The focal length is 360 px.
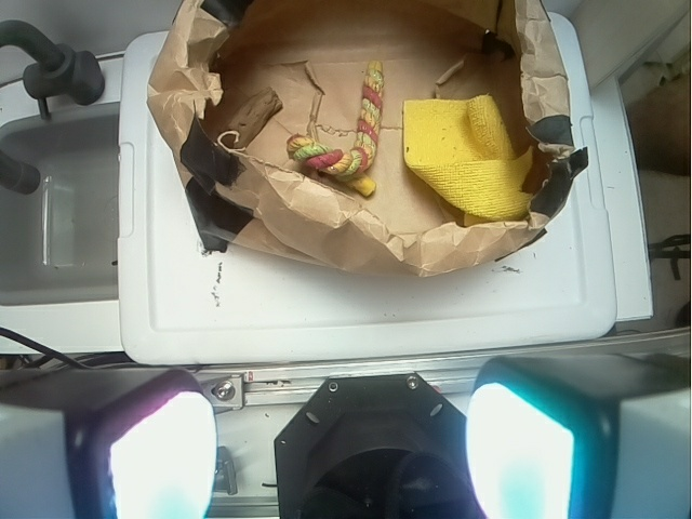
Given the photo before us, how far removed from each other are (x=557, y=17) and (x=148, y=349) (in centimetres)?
45.7

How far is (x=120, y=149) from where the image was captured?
0.972 ft

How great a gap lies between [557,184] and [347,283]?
15.8 cm

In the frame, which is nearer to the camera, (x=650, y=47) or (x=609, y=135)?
(x=650, y=47)

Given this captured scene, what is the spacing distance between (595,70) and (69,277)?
1.590 feet

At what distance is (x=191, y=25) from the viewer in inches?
7.48

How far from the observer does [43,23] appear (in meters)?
0.285

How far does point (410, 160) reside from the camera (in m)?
0.284

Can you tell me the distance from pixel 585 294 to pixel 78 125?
465 mm

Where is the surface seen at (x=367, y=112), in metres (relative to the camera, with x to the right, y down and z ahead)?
(0.031, -0.124, 0.288)

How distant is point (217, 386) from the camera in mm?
278

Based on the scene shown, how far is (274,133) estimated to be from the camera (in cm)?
29.6

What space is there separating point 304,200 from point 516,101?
215mm

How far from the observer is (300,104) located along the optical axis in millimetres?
298

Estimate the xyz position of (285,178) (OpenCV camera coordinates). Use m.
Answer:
(-0.021, -0.043, 0.178)

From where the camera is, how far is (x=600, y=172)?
0.288m

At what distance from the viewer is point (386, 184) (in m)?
0.291

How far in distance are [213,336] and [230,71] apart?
0.736 feet

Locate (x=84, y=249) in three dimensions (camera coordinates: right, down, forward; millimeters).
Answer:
(-213, -14, 301)
